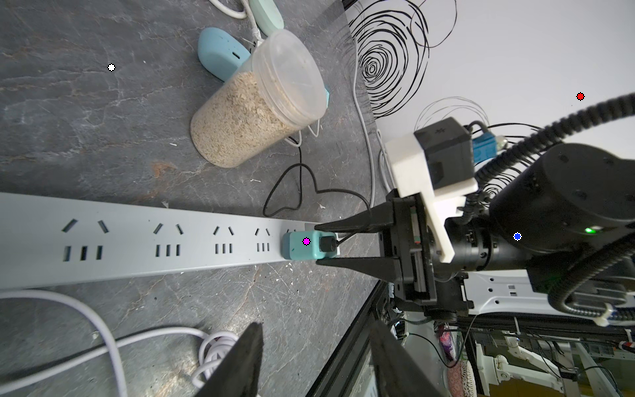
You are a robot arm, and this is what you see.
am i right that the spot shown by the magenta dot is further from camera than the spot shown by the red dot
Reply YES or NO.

NO

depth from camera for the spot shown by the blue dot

about 0.184 m

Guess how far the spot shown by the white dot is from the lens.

about 0.179 m

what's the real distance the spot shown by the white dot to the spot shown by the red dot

about 0.831 m

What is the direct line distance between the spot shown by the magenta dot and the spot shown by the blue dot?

about 0.183 m

